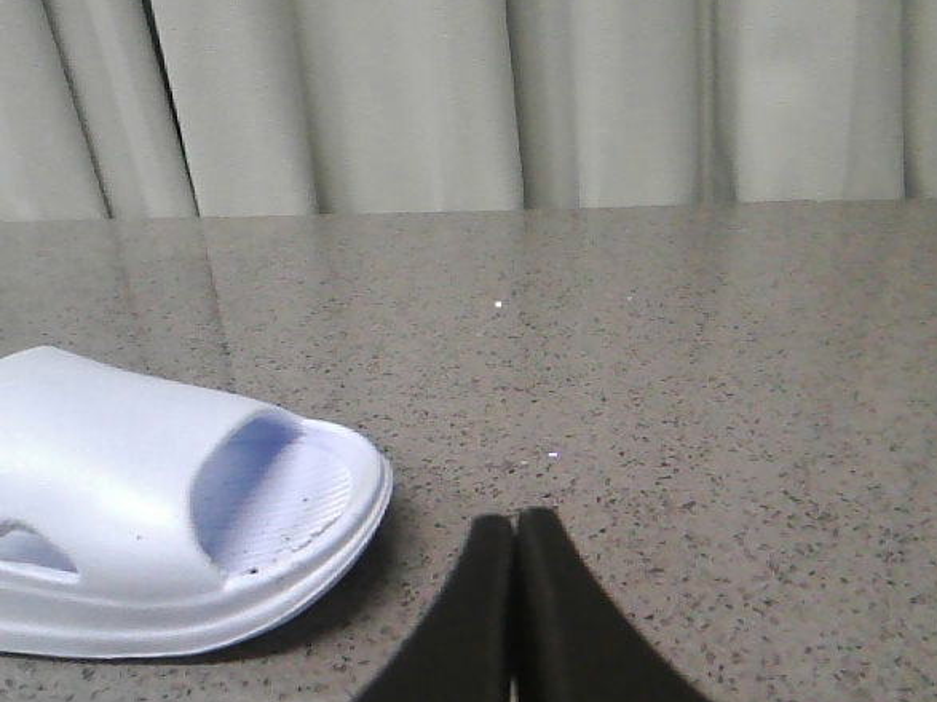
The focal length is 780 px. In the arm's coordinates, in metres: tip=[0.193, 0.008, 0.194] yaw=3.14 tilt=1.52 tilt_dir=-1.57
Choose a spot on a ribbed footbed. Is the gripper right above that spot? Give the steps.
Ribbed footbed: at (272, 490)
Going straight down, the gripper lands: below the image
Gap right in the image ≈ -0.082 m
Gap up in the image ≈ 0.121 m
Image right, in the arm's axes = (cos(yaw), sin(yaw)) = (cos(3.14), sin(3.14)) = (-1.000, 0.002)
Image up, in the arm's axes = (-sin(yaw), cos(yaw)) = (-0.002, -1.000)
Move = gap right * image right + gap up * image up = -0.082 * (-1.000, 0.002) + 0.121 * (-0.002, -1.000) = (0.082, -0.121) m
New position = tip + move = (0.193, 0.008) + (0.082, -0.121) = (0.275, -0.113) m
Length of the move = sqrt(0.082^2 + (-0.121)^2) = 0.146 m
Lined up (within 0.02 m)? 0.146 >= 0.02, so no
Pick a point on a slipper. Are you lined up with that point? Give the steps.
Slipper: at (179, 517)
Going straight down, the gripper lands: below the image
Gap right in the image ≈ -0.090 m
Gap up in the image ≈ 0.077 m
Image right, in the arm's axes = (cos(yaw), sin(yaw)) = (cos(3.14), sin(3.14)) = (-1.000, 0.002)
Image up, in the arm's axes = (-sin(yaw), cos(yaw)) = (-0.002, -1.000)
Move = gap right * image right + gap up * image up = -0.090 * (-1.000, 0.002) + 0.077 * (-0.002, -1.000) = (0.090, -0.077) m
New position = tip + move = (0.193, 0.008) + (0.090, -0.077) = (0.283, -0.069) m
Length of the move = sqrt(0.090^2 + (-0.077)^2) = 0.118 m
Lined up (within 0.02 m)? 0.118 >= 0.02, so no
